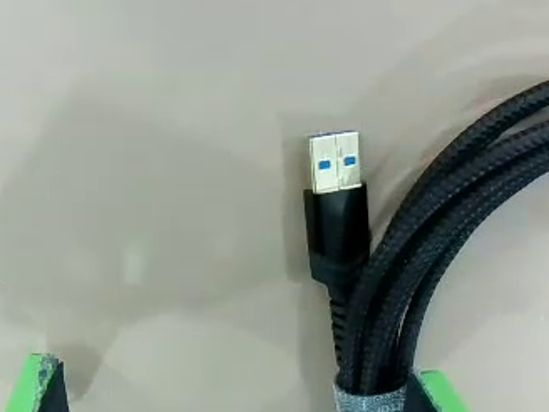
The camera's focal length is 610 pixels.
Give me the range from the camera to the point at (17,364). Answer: I'd estimate 0.142 metres.
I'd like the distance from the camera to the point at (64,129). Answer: Looks like 0.128 metres.
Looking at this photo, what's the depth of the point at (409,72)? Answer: 0.133 metres.
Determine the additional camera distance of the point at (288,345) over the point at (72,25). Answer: Depth difference is 0.025 metres.
